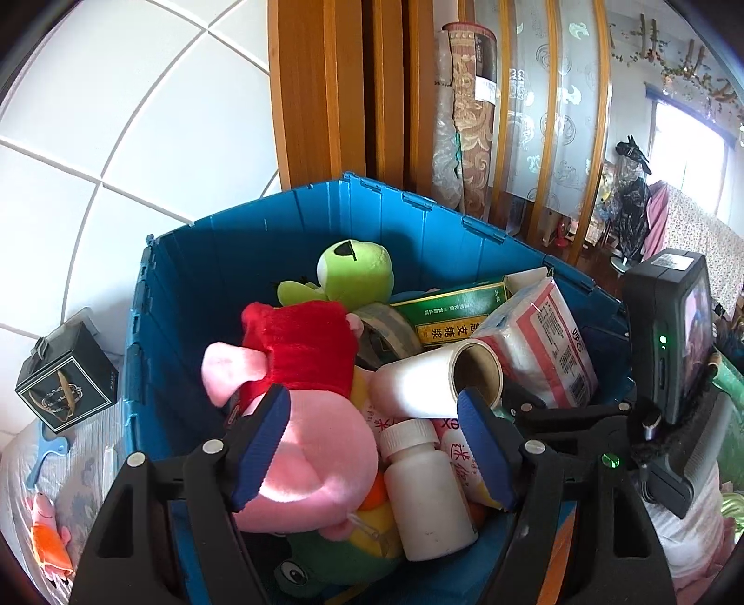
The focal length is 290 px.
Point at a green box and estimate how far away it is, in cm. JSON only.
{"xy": [456, 312], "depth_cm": 27.9}
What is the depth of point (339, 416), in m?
0.156
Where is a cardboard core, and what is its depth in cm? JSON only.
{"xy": [433, 382], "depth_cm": 15.9}
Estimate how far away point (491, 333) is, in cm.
18.3
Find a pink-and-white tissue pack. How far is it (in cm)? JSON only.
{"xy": [544, 345], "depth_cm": 17.6}
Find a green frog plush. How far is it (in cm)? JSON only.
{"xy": [354, 272], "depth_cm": 32.4}
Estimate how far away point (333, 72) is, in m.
0.465
